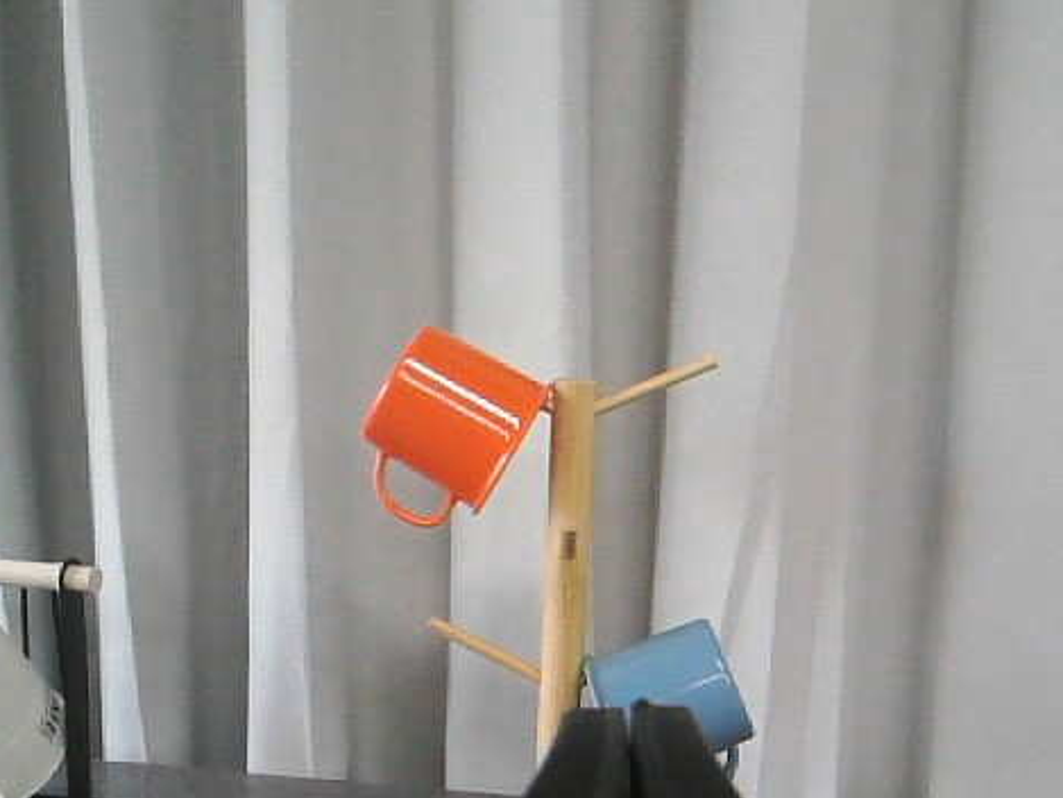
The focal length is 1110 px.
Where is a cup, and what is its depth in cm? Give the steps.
Pixel: (456, 409)
Opposite edges: (379, 397), (504, 467)
Span in the image = sqrt((504 - 379)**2 + (467 - 397)**2) = 143 px
Real span ~ 6.4 cm
Distance from the camera = focal length * real span / span in the image = 1110 * 6.4 / 143 = 49.7 cm
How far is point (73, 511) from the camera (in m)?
0.752
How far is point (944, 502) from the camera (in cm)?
68.1
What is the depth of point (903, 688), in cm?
71.8
